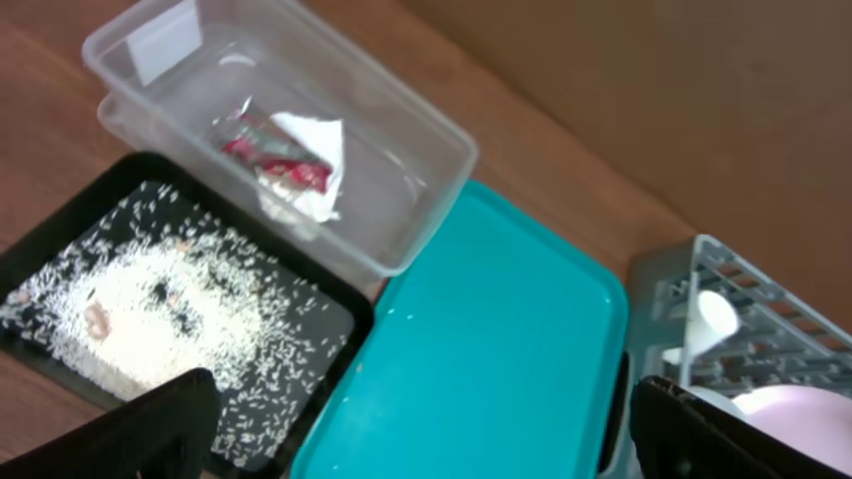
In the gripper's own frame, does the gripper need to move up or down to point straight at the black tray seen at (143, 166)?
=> down
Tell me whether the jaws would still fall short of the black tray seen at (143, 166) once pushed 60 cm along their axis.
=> no
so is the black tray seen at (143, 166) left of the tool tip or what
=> yes
